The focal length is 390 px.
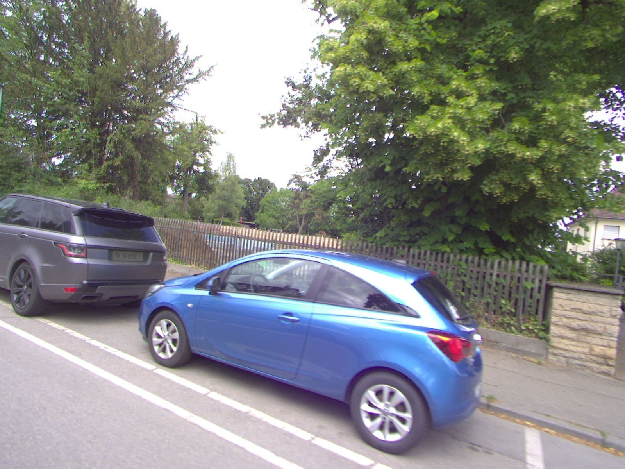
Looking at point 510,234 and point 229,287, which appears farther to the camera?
point 510,234

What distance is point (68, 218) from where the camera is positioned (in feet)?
17.1

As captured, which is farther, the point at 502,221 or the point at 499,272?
the point at 502,221

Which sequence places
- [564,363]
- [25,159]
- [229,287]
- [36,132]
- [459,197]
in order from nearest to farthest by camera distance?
1. [229,287]
2. [564,363]
3. [459,197]
4. [25,159]
5. [36,132]

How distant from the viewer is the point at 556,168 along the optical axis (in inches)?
231

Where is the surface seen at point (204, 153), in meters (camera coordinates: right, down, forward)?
(-16.03, -11.55, 56.89)

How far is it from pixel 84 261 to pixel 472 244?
6.42 m

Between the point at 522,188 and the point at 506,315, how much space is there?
6.74 feet

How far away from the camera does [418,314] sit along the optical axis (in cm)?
310

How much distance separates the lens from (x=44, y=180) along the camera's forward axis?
52.7ft

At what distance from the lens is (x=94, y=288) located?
517 centimetres

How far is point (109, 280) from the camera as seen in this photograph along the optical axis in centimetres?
543

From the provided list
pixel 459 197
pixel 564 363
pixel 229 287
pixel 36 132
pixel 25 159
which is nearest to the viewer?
pixel 229 287

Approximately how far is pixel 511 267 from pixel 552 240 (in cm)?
104

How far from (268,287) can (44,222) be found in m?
3.65

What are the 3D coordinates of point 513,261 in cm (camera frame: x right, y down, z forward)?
(371, 48, 729)

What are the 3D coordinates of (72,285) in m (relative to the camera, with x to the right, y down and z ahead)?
(-3.26, 0.66, 5.10)

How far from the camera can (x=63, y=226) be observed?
5.25m

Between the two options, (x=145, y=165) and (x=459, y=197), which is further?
(x=145, y=165)

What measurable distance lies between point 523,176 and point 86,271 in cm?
649

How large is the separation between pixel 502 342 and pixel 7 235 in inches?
315

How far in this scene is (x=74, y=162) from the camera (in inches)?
703

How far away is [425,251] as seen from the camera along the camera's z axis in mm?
7452
